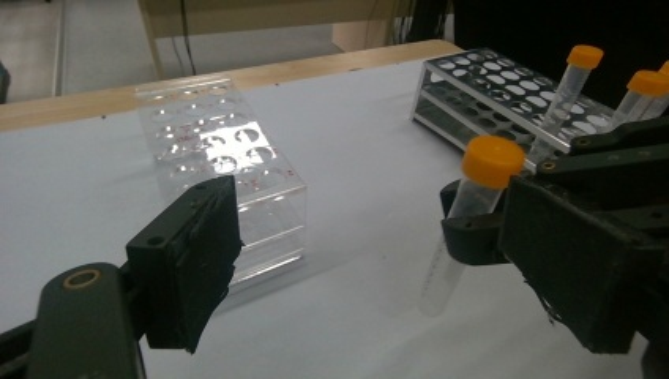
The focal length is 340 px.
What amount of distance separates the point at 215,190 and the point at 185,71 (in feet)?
5.62

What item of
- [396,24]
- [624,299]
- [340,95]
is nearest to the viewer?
[624,299]

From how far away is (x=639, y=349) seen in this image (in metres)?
0.23

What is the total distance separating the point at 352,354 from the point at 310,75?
1.362ft

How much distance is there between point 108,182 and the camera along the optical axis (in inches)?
11.63

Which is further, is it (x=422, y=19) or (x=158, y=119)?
(x=422, y=19)

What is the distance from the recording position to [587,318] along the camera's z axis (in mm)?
68

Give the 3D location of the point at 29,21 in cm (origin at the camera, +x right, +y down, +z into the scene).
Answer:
(-200.0, -110.3, 223.6)

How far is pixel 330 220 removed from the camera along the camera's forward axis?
0.28 meters

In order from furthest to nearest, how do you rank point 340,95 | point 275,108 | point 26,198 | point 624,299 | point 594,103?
point 340,95
point 275,108
point 594,103
point 26,198
point 624,299

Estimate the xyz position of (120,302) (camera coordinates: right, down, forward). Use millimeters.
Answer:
(-37, 19, 58)

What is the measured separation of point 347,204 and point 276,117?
15.0 centimetres

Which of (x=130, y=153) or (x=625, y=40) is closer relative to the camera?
(x=130, y=153)

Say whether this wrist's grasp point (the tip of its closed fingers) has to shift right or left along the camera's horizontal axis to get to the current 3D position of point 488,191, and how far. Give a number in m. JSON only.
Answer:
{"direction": "right", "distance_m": 0.051}

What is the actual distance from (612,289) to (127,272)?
0.307 ft

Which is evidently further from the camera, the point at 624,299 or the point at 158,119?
the point at 158,119

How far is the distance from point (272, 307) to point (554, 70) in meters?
1.23

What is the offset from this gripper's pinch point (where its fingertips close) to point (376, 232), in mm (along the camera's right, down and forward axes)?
(24, 33, 169)

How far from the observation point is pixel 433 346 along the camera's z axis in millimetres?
217

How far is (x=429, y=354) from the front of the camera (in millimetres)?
213

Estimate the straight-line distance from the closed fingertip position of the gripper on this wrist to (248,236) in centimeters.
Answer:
13.0

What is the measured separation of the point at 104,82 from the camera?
175.6 centimetres

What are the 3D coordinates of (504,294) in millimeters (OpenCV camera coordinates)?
(124, 77, 249)

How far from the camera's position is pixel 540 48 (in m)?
1.11

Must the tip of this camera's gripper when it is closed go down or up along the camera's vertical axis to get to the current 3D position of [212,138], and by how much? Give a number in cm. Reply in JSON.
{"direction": "up", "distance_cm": 3.8}

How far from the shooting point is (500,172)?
5.01 inches

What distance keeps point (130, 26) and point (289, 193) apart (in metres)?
2.75
